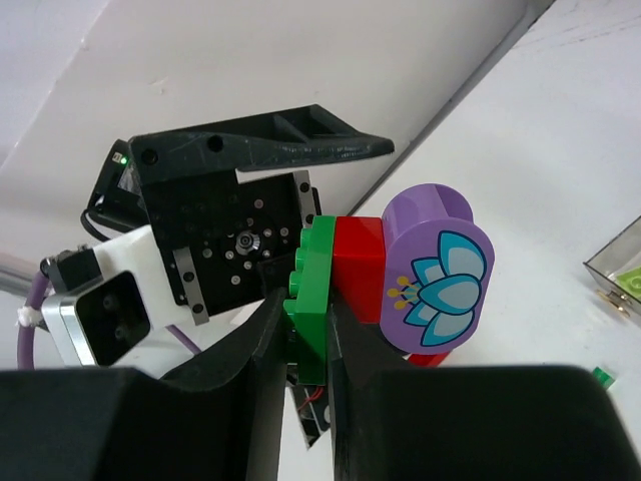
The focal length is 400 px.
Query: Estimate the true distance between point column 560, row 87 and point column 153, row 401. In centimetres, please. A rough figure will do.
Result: about 75 centimetres
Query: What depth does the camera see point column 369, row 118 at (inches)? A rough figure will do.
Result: about 32 inches
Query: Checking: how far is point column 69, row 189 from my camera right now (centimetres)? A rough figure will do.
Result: about 69 centimetres
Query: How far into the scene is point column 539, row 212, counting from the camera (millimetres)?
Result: about 554 millimetres
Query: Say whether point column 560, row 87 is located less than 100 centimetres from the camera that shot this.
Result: yes
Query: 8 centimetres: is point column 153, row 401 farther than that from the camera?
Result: no
